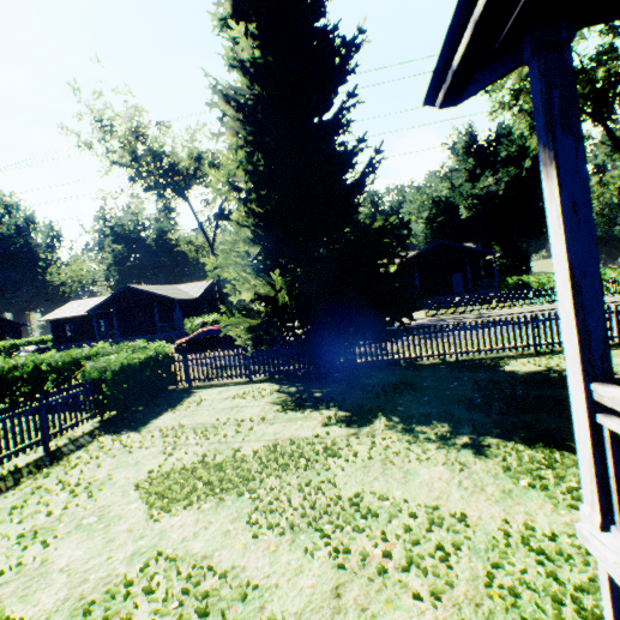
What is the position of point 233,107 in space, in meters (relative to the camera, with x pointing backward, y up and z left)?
(-12.19, 6.57, 2.54)

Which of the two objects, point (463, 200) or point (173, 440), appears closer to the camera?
point (173, 440)

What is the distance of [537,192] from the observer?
5515cm

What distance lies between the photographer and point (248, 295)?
11.1 m

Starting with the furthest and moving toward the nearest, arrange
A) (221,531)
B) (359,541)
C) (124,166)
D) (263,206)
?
(124,166)
(263,206)
(221,531)
(359,541)

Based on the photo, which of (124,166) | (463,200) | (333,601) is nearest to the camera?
(333,601)

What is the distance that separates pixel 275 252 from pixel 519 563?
33.0 feet

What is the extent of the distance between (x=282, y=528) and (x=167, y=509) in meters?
1.90

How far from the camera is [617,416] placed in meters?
2.71

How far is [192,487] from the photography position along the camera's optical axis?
241 inches

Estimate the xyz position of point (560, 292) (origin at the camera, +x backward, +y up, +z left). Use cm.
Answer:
(-282, 13, -175)

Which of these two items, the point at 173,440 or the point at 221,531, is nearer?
the point at 221,531

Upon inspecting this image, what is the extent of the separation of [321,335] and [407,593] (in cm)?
805

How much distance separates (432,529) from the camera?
4.60 metres

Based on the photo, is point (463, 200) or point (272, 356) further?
point (463, 200)

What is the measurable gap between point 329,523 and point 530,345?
11.3 meters

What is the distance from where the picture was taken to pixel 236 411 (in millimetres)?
10558

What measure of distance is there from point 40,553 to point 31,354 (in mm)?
12079

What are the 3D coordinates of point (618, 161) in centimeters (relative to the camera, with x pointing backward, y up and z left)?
(-7977, 2945, -6052)

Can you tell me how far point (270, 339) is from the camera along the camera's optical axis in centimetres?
1331

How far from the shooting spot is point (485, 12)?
221 centimetres

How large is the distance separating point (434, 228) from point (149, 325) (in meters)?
40.6

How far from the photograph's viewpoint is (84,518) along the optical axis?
5.69 meters
